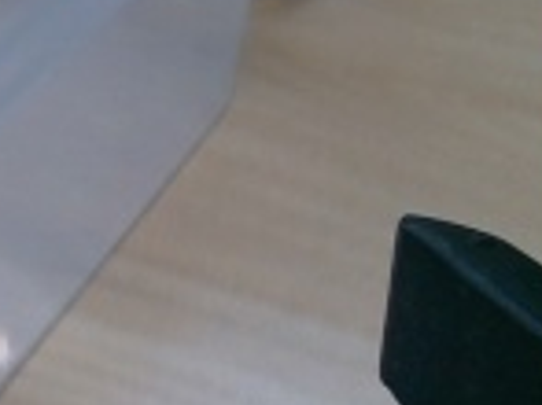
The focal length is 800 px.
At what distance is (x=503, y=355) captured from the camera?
85 millimetres

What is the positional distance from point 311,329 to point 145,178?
0.067 m

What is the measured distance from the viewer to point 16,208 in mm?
226

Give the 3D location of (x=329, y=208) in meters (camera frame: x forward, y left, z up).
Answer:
(0.247, -0.016, -0.002)

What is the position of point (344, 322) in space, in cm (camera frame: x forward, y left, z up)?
(22.1, -1.8, -3.2)

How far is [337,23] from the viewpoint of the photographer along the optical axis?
307 millimetres

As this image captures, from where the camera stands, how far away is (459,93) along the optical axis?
0.952 feet

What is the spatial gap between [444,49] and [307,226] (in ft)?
0.331

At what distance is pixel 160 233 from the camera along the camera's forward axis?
23.0 centimetres

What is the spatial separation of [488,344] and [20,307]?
5.81 inches

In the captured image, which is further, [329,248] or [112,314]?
[329,248]

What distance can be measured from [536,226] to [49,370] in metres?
0.147

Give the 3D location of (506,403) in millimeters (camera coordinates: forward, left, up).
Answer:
(84, -22, -19)

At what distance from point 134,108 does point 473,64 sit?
12.0cm

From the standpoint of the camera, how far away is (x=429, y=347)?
97 mm

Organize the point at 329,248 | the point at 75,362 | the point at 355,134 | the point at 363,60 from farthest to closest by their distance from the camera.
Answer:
1. the point at 363,60
2. the point at 355,134
3. the point at 329,248
4. the point at 75,362

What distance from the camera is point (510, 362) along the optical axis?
83 millimetres

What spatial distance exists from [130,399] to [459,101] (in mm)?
156

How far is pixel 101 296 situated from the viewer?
0.213 metres

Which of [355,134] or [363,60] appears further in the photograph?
[363,60]

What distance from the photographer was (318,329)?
0.219 m

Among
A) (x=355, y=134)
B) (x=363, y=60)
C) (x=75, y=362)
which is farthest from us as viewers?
(x=363, y=60)

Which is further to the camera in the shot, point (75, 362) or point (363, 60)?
point (363, 60)
